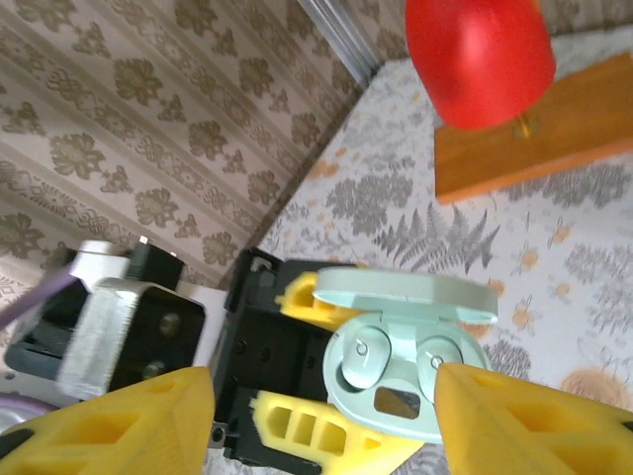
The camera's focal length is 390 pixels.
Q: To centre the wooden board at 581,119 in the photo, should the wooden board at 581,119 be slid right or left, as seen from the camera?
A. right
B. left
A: B
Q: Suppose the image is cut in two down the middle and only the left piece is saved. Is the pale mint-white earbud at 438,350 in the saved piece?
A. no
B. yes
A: A
